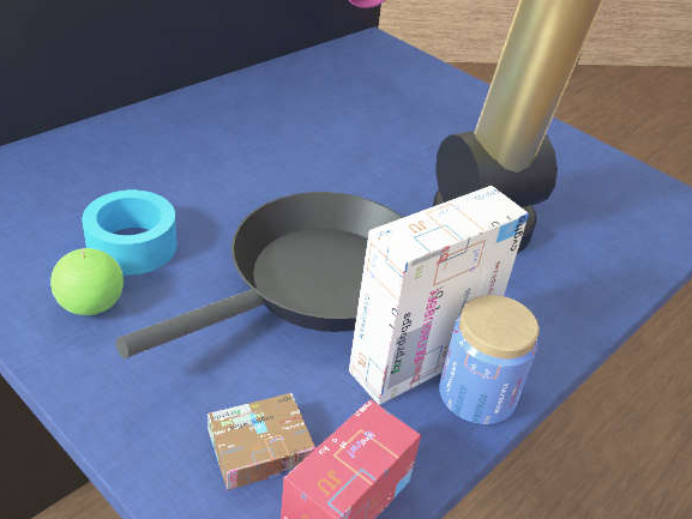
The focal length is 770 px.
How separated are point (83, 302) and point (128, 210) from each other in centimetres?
18.2

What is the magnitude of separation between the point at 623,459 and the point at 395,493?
1.32 metres

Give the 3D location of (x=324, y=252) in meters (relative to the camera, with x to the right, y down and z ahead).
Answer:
(-0.028, -0.009, 0.993)

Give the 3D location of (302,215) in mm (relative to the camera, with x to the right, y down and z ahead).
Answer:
(-57, -59, 1021)

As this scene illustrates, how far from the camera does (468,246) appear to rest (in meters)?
0.73

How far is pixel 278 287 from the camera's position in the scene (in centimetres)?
93.5

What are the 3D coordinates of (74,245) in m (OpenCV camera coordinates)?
(-0.335, -0.018, 0.964)

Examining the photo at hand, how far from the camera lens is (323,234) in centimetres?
102.1

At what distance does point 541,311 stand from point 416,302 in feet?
0.92

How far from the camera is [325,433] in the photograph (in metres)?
0.78

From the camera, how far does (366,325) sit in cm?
78.2

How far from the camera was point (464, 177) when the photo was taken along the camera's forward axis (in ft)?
3.20

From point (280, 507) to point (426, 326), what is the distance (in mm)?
224

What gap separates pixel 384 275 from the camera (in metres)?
0.72

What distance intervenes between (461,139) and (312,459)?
474 mm

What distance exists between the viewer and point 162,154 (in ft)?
3.73

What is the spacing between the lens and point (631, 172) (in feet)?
4.03

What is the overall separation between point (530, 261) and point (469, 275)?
0.943ft
